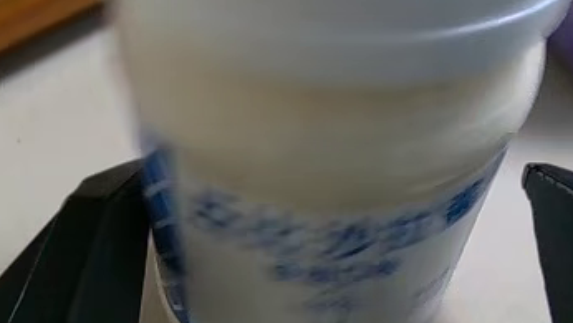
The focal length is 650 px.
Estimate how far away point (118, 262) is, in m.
0.084
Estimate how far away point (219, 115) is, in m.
0.068
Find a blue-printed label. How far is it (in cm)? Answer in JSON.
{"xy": [293, 297], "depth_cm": 8.8}
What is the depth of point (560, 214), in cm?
9.4
